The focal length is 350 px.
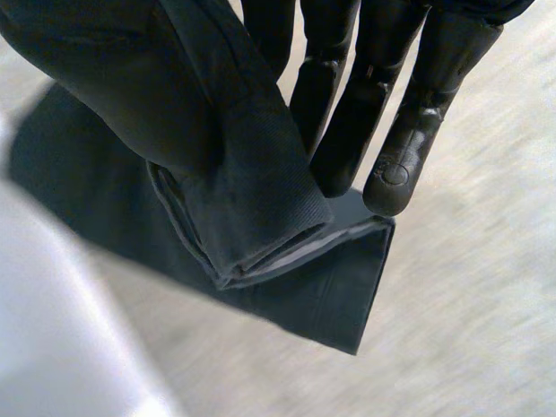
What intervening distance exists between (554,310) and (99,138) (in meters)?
0.789

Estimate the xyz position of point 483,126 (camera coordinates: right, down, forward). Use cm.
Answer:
(34.7, -13.8, 59.1)

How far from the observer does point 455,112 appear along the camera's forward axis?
23.58 inches

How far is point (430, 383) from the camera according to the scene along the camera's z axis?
0.543 metres

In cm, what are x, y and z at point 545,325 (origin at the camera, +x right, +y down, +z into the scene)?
(41.0, 17.9, 54.0)

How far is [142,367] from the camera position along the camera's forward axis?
0.567 m

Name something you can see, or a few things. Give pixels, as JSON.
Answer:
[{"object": "shorts", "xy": [218, 154]}]

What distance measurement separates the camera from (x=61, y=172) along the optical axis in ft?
1.990

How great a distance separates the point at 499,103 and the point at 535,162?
0.115m

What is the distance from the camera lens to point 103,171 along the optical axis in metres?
0.605

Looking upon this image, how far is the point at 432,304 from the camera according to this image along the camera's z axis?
1.833 ft

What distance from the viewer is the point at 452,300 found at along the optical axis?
0.557m

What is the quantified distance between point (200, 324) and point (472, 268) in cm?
44.8

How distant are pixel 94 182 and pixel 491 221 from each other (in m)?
0.666

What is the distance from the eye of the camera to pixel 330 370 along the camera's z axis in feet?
1.834
